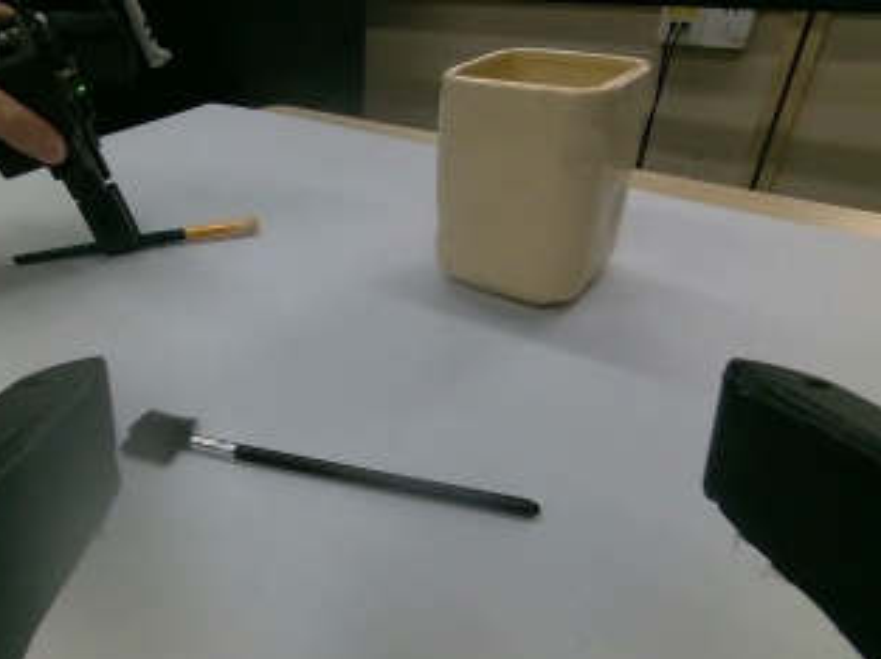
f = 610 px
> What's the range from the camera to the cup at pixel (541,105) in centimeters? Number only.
26.2
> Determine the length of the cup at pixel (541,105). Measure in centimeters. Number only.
13.5
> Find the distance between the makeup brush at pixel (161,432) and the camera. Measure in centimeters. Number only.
25.5
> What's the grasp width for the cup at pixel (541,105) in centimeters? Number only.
9.2
